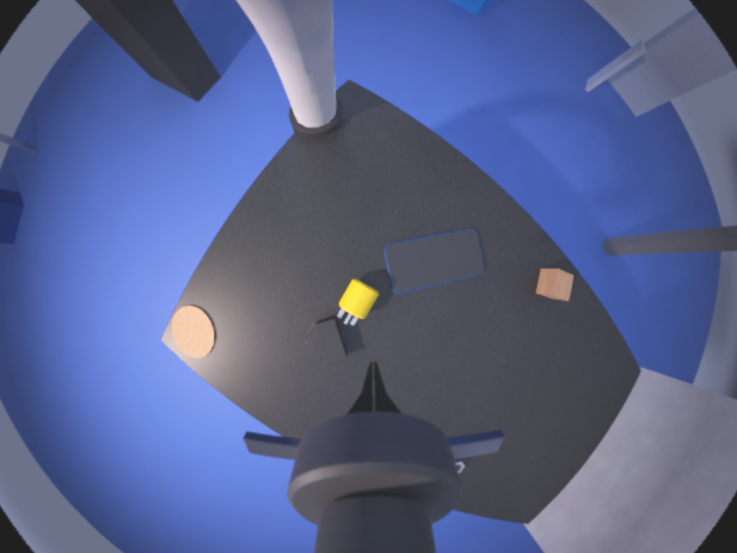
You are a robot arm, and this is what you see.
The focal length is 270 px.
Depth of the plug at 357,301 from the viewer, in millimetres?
359 millimetres
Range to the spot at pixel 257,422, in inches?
39.1 inches
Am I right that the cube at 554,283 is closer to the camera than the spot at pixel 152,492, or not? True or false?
true
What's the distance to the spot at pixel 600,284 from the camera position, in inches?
44.1 inches
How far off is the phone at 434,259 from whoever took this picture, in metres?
0.402 metres
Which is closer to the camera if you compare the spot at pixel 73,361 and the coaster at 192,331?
the coaster at 192,331
